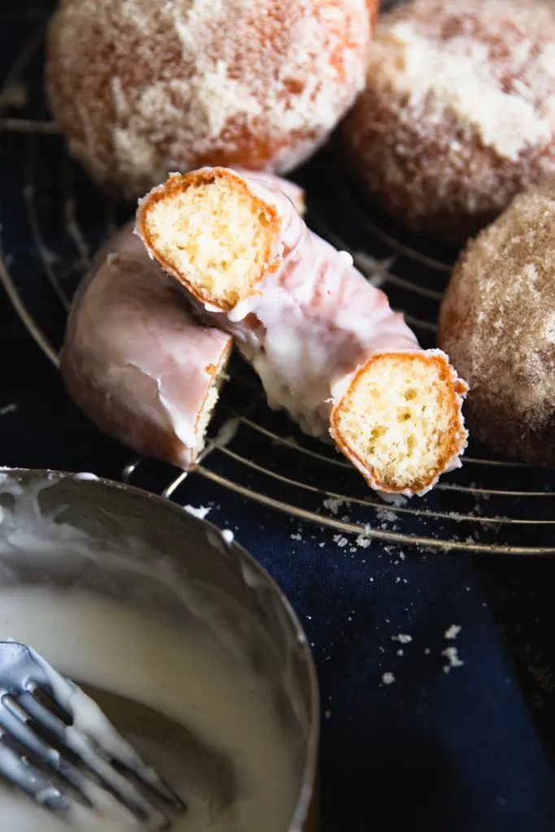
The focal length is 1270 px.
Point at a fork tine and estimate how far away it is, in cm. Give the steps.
Position in the image: (97, 742)
Edges: (31, 684), (184, 803)
Size in pixels = √((184 − 31)² + (803 − 684)²) = 194 px
Actual size ≈ 3.8 cm
Distance = focal length × actual size ÷ size in pixels = 1270 × 3.8 ÷ 194 = 24.9 cm
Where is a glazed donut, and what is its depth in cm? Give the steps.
Position in the image: (309, 325)
Edges: (169, 178), (448, 468)
Size in pixels = √((448 − 169)² + (468 − 178)²) = 402 px
Actual size ≈ 8.7 cm
Distance = focal length × actual size ÷ size in pixels = 1270 × 8.7 ÷ 402 = 27.5 cm
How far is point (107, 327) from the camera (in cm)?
28.2
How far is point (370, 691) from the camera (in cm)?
25.3
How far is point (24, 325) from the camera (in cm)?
32.4
